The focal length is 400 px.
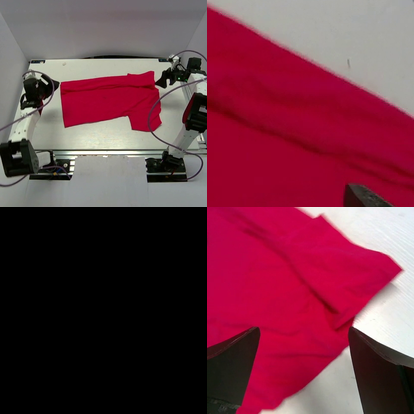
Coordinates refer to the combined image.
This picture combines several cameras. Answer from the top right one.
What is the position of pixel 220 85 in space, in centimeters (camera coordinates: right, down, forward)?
(-7.8, -1.6, 34.2)

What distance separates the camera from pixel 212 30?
0.352 m

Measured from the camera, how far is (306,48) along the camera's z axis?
17.65 inches

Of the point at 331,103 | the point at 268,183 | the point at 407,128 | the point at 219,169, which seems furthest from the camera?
the point at 407,128

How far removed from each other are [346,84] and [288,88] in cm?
9.5

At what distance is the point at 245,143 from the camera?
360mm

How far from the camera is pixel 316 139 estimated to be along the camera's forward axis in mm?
420

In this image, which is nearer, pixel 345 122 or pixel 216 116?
pixel 216 116

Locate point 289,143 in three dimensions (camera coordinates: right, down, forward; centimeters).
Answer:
(-2.2, 4.1, 39.8)

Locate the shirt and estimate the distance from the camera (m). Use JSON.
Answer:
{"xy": [271, 196], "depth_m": 0.372}

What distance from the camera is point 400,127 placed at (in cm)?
53.2

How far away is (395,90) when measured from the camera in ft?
1.837

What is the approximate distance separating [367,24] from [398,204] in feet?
0.769

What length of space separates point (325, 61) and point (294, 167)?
0.135 meters

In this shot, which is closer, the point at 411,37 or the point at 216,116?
the point at 216,116

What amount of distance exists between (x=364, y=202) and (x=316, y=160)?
11.93 inches

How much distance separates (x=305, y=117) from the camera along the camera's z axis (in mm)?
413

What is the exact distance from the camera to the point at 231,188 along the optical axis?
1.124 ft
